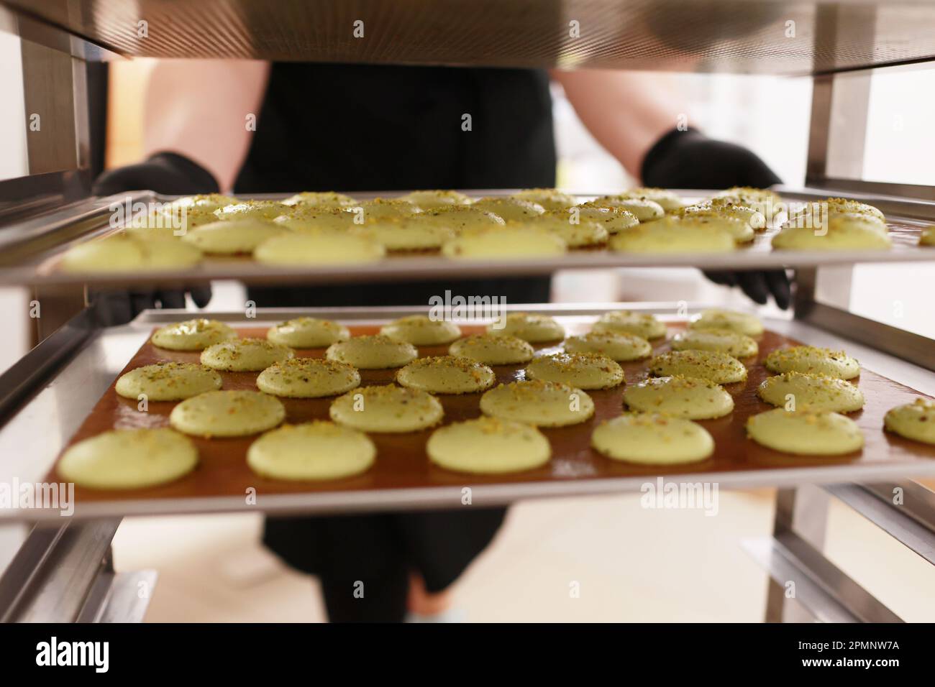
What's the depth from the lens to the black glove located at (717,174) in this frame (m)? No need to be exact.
1.3 metres
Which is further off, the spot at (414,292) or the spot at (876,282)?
the spot at (414,292)
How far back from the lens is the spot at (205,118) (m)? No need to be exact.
1.3 metres
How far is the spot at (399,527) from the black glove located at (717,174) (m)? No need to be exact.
0.6 metres
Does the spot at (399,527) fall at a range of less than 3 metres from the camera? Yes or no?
yes
